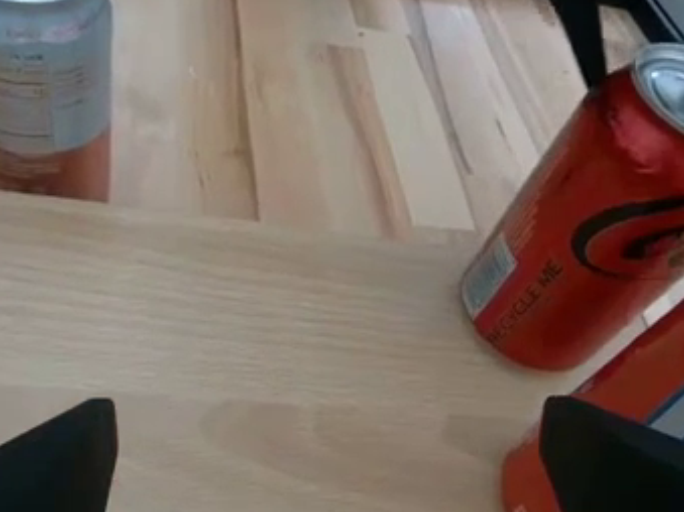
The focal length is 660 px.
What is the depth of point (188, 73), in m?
0.431
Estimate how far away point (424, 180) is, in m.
0.419
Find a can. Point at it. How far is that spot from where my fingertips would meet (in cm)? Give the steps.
Where the fingertips would meet: pixel (339, 420), depth ≈ 10.9 cm
Can: pixel (658, 170), depth ≈ 21.0 cm
Forward = object depth - fingertip depth = 21.0 - 10.9 = 10.1 cm
Right of the fingertips ≈ 11.3 cm
Down from the fingertips ≈ -6.3 cm
Straight-line distance = √(forward² + right² + down²) = √(10.1² + 11.3² + (-6.3)²) = 16.4 cm
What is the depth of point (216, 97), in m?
0.423
